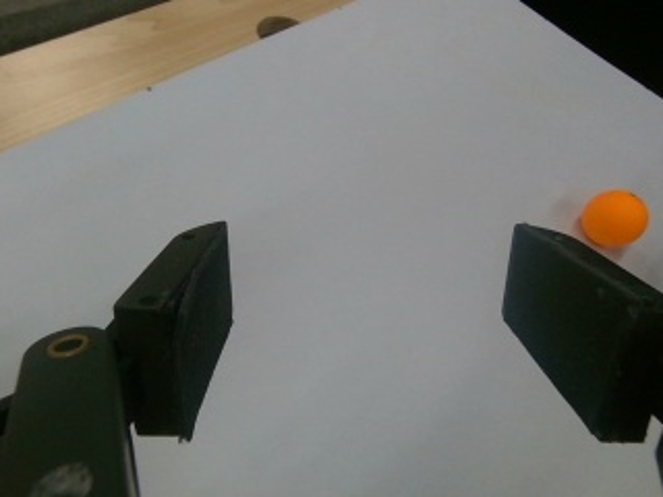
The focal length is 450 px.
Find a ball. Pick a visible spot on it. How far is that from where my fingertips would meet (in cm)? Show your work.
Where the fingertips would meet: pixel (363, 256), depth ≈ 11.2 cm
Ball: pixel (614, 218), depth ≈ 30.3 cm
Ahead = object depth - fingertip depth = 30.3 - 11.2 = 19.1 cm
Right of the fingertips ≈ 18.7 cm
Down from the fingertips ≈ -2.2 cm
Distance = sqrt(ahead^2 + right^2 + down^2) = sqrt(19.1^2 + 18.7^2 + (-2.2)^2) = 26.8 cm
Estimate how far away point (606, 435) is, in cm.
7.8
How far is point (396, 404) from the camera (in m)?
0.241
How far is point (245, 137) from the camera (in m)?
0.311
